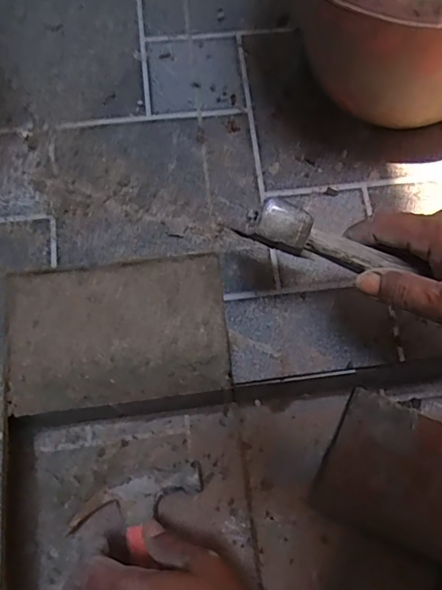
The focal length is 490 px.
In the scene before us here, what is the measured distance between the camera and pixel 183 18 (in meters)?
0.579

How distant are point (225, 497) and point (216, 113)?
1.279 feet

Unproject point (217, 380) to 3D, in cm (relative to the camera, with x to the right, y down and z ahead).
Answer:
(-0.2, 7.7, 43.7)

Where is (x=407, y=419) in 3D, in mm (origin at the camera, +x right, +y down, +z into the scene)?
(188, 125, 473)

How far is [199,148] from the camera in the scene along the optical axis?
0.516m

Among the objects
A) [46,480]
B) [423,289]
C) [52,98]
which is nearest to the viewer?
[423,289]

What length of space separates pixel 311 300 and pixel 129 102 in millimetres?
282

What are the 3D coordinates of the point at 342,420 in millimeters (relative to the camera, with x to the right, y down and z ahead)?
(123, 128, 480)

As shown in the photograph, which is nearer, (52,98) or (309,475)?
(309,475)

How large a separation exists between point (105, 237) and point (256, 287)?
5.95 inches

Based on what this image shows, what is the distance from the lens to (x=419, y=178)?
0.491 m

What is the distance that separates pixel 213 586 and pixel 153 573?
0.144 ft

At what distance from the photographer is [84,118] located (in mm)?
537

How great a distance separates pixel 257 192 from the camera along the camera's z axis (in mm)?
494

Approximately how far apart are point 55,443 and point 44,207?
0.756ft

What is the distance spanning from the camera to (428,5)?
12.73 inches

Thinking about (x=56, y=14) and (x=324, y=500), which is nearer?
(x=324, y=500)

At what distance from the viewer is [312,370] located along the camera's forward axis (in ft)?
1.409

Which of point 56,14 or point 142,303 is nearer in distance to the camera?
point 142,303

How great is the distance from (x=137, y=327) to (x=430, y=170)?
0.328 metres

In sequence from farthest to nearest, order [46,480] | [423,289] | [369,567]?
[46,480] → [369,567] → [423,289]

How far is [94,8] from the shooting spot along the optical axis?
58.4 cm

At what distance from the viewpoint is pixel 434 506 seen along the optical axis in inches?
17.17
